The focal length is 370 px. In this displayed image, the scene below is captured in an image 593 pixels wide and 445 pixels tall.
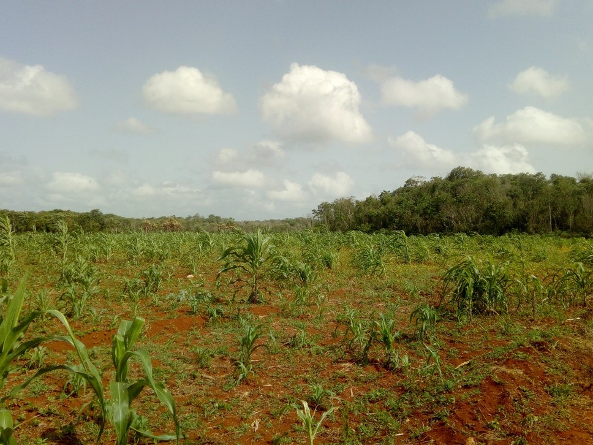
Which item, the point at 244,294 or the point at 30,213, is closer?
the point at 244,294

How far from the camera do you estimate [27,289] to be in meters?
6.28

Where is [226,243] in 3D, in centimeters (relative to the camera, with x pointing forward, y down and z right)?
(1086, 61, -207)

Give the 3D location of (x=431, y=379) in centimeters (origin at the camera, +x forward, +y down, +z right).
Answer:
(341, 147, 126)

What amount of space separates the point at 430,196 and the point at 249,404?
38178mm

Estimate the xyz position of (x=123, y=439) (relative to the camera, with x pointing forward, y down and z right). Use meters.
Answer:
(2.00, 1.18, -0.94)

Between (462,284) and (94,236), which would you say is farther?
(94,236)

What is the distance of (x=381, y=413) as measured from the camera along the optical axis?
9.58 ft

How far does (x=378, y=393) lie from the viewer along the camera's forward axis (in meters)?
3.23

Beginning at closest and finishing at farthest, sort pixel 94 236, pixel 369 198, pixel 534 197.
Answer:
pixel 94 236, pixel 534 197, pixel 369 198

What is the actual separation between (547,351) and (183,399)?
361 centimetres

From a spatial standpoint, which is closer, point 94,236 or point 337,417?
point 337,417

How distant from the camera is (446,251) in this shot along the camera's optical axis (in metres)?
10.6

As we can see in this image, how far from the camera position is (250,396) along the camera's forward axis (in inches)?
125

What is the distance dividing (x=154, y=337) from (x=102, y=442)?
6.89ft

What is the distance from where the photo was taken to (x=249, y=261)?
609 cm

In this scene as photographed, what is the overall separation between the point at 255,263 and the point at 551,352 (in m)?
3.88

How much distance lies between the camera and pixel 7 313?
6.83ft

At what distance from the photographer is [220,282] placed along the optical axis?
686cm

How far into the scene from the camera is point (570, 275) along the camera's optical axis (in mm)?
5616

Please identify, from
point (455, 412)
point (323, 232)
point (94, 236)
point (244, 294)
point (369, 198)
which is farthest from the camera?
point (369, 198)

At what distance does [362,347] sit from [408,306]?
81.3 inches

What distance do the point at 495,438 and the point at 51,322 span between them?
503cm
